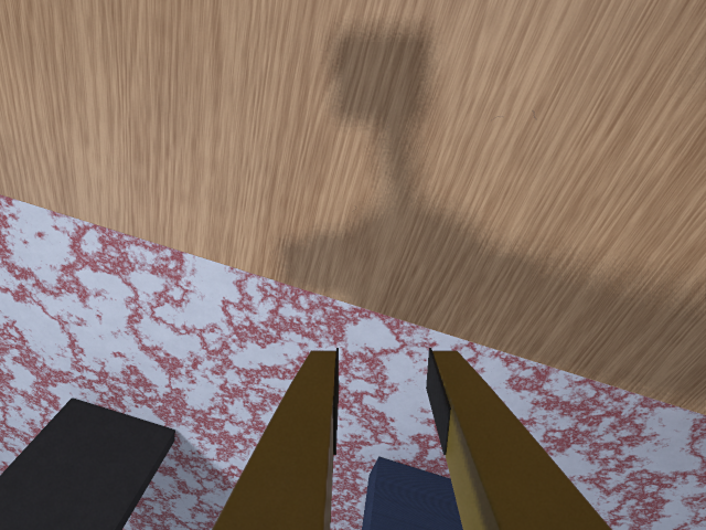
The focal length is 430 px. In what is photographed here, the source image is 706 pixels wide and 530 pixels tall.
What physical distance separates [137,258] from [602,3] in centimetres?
135.3

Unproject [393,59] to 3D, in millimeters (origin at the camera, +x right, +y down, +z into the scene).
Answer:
(18, -92, 191)

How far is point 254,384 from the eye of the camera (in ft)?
4.92

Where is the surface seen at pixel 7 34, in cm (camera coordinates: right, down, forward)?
(-17.2, -11.4, 21.3)

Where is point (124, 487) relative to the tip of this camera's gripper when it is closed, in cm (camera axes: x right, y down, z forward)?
(-80.6, 74.2, 136.0)

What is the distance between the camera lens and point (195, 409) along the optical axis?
1.62 metres

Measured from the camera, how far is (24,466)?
4.807 feet

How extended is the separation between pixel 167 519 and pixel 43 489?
2.832 ft

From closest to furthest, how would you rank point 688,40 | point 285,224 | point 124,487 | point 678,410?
point 688,40, point 285,224, point 678,410, point 124,487

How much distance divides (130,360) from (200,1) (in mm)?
1600

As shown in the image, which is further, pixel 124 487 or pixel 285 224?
pixel 124 487

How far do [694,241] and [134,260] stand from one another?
136.7 cm

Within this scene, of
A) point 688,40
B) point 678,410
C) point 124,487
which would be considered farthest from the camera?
point 124,487

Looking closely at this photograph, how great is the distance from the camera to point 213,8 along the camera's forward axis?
0.630 feet

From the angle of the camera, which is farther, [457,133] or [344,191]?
[344,191]

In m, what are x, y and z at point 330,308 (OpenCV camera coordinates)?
(-0.067, 0.129, 1.274)

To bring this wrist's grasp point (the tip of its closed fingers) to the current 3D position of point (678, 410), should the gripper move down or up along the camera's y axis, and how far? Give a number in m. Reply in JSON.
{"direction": "down", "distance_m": 0.396}

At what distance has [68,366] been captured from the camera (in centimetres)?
161.1

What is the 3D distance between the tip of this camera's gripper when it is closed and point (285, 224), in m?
0.13

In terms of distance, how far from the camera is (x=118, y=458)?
1.56 meters

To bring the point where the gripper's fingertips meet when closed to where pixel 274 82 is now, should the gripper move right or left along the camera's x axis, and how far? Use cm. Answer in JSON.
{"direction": "left", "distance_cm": 4.7}

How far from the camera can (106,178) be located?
24.6cm

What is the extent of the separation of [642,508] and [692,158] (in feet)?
5.98

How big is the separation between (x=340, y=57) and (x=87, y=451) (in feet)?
6.02

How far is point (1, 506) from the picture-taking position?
1.36m

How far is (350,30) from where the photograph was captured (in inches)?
7.39

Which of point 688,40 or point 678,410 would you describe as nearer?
point 688,40
